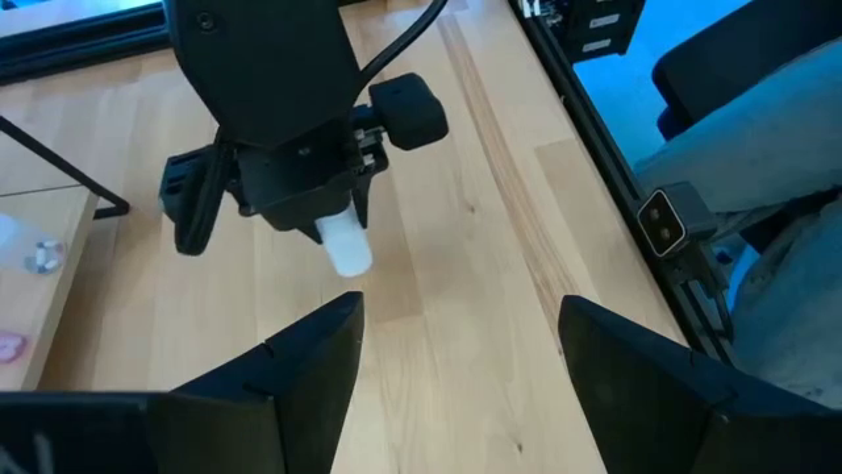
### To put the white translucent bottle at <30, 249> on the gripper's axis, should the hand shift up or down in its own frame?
In the tool frame, pointing straight at the white translucent bottle at <30, 249> requires the gripper to move down.

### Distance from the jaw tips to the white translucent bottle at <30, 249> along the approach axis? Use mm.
The white translucent bottle at <30, 249> lies ahead of the gripper tips, along the gripper axis, by 225mm.

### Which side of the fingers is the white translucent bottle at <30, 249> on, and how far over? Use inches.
The lateral offset of the white translucent bottle at <30, 249> from the gripper fingertips is 13.2in to the left.

